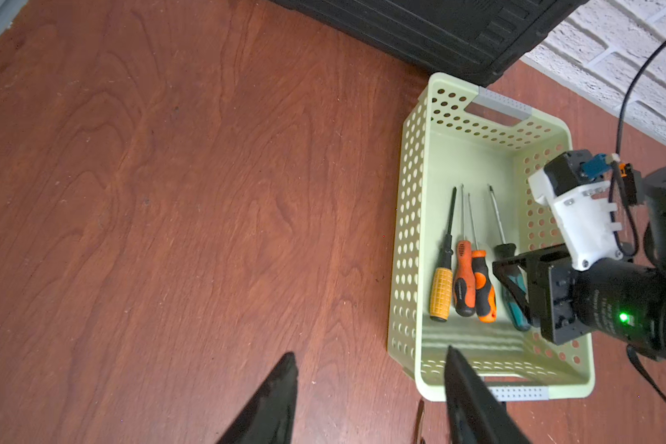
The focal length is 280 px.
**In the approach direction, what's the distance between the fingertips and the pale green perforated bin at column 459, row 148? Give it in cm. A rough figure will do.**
Around 32 cm.

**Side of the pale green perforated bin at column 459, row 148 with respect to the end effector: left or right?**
Right.

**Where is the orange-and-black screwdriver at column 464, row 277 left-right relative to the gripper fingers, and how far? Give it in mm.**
Right by 111 mm.

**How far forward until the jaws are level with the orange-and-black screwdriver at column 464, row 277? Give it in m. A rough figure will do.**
Around 0.20 m.

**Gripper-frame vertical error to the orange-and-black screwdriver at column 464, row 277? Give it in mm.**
Down by 140 mm.

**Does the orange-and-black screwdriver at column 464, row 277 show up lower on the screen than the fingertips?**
No.

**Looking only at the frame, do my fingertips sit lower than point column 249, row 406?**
No.

